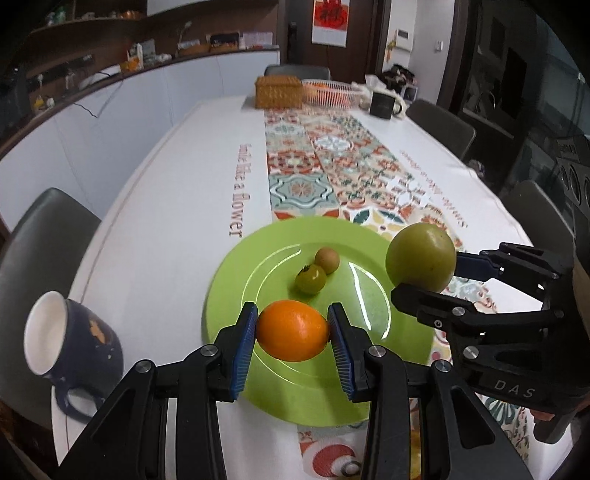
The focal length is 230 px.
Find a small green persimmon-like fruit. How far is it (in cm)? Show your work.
Location: (311, 279)
Edges: (299, 292), (322, 269)
Size in the image = sqrt((322 - 299)^2 + (292 - 269)^2) = 33 px
Physical size ≈ 3.1 cm
Distance from the camera = focal length * physical size / size in the image = 230 * 3.1 / 33 = 21.6 cm
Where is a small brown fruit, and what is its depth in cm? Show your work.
Location: (326, 259)
Edges: (317, 250), (337, 268)
Size in the image = sqrt((337 - 317)^2 + (268 - 250)^2) = 27 px
Physical size ≈ 2.7 cm
Distance from the camera = focal length * physical size / size in the image = 230 * 2.7 / 27 = 23.0 cm
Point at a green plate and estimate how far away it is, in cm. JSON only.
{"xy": [236, 270], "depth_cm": 22.0}
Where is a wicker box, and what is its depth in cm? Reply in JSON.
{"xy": [278, 91], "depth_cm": 60.6}
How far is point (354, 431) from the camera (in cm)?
14.1
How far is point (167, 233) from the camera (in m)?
0.275
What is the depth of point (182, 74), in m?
1.182
